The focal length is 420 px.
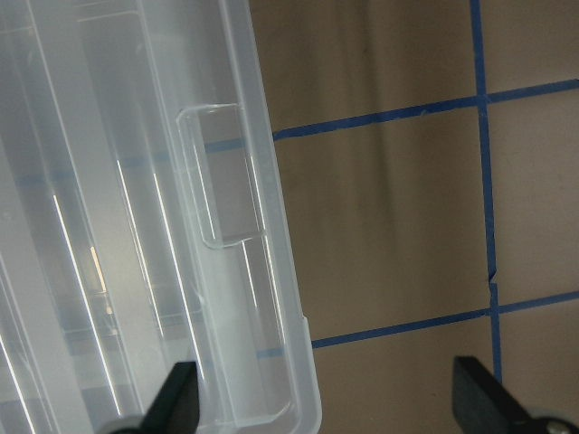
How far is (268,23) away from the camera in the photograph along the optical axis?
404 mm

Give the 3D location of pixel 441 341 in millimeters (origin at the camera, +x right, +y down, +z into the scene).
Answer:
(176, 146, 495)

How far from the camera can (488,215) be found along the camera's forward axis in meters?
0.462

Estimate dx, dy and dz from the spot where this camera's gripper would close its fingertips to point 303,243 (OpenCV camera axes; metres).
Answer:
(0.001, -0.029, 0.299)

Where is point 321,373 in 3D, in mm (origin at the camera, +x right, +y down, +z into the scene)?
(36, 185, 496)

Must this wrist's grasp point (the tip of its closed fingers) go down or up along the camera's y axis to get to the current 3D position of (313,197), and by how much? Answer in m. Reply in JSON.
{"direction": "up", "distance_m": 0.078}

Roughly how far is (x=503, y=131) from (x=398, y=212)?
0.137 m

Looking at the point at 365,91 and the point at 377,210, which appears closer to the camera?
the point at 365,91

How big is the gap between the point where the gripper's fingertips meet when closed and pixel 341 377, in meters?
0.366

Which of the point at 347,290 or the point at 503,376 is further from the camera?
the point at 503,376

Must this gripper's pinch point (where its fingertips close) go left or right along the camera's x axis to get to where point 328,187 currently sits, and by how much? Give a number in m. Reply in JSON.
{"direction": "right", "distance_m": 0.028}

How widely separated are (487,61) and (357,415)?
425mm

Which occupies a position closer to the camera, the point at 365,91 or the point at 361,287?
the point at 365,91

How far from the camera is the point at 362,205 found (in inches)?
17.75

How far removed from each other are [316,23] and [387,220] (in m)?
0.213

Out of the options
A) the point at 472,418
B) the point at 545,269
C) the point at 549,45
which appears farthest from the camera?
the point at 545,269

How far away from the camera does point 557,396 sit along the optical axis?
52.3 centimetres

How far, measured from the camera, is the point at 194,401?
142mm

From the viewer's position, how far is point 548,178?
0.456m

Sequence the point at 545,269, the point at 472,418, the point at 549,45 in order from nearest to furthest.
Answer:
1. the point at 472,418
2. the point at 549,45
3. the point at 545,269

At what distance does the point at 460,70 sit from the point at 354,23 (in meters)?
0.118

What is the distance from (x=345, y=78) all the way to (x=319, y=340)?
289 millimetres

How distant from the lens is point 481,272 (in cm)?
47.7

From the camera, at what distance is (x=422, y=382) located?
1.661 ft

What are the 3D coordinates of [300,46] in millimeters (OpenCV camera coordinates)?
(9, -166, 410)

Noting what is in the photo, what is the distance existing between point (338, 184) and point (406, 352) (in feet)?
0.713

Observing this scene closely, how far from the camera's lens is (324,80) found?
1.375 ft
